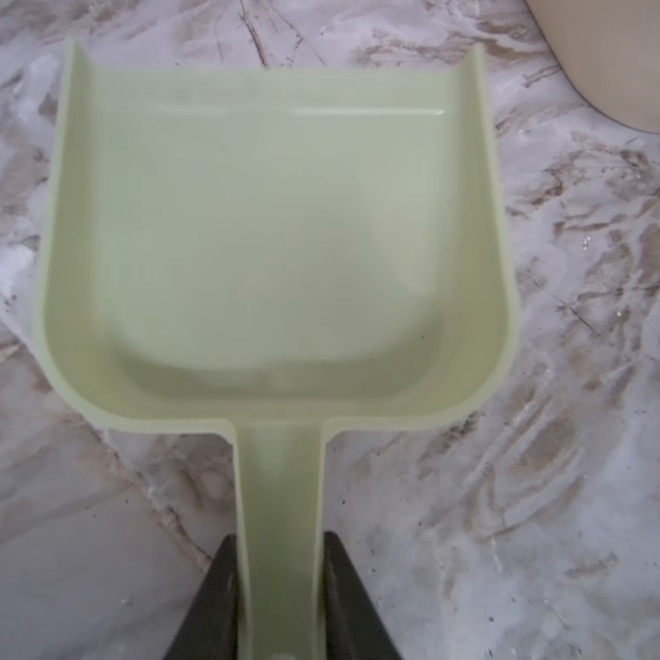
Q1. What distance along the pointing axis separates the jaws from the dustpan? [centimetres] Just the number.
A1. 5.9

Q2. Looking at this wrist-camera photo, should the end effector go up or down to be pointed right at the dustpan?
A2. up

